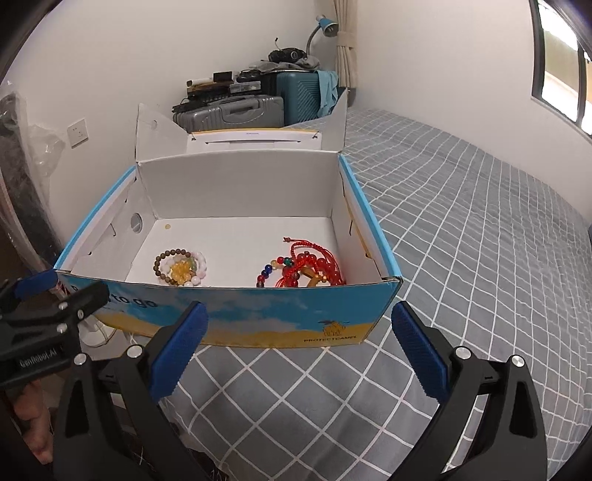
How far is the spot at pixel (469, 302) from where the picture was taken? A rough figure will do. Roughly 26 cm.
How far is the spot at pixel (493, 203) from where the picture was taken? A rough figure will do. Roughly 52 cm.
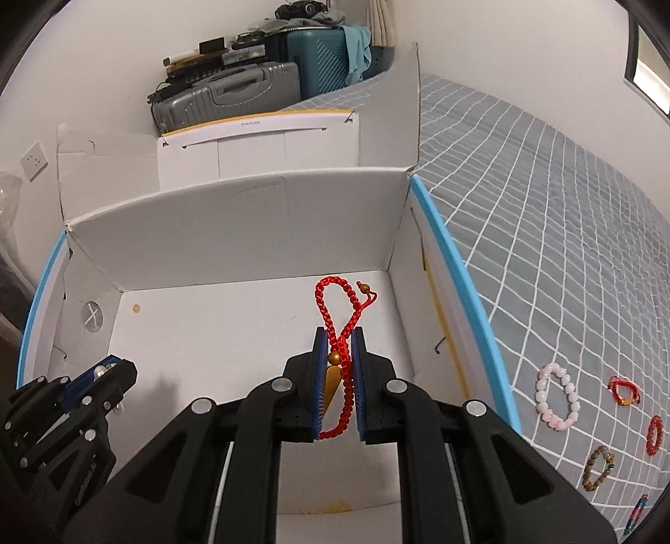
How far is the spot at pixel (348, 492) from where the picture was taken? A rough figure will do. Roughly 15 cm.
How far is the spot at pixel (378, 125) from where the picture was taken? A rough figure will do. Roughly 26 cm.
